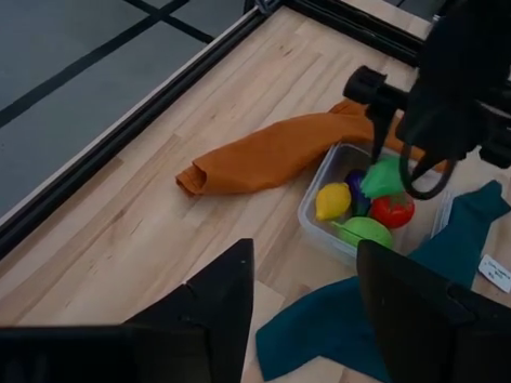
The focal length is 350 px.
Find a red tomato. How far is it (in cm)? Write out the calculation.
Position in the image: (392, 211)
Opposite edges: (370, 216), (414, 207)
Span in pixels = sqrt((414 - 370)^2 + (216 - 207)^2) = 45 px
Actual span ≈ 5.7 cm
Depth = focal length * actual span / span in pixels = 350 * 5.7 / 45 = 44.3 cm
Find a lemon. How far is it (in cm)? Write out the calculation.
Position in the image: (333, 198)
Opposite edges: (332, 183), (332, 218)
Span in pixels = 218 - 183 = 35 px
Actual span ≈ 4.5 cm
Depth = focal length * actual span / span in pixels = 350 * 4.5 / 35 = 45.0 cm
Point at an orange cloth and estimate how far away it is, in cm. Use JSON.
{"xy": [257, 162], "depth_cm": 50.1}
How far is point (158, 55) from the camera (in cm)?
191.2
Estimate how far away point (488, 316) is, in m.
0.060
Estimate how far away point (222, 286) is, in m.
0.073
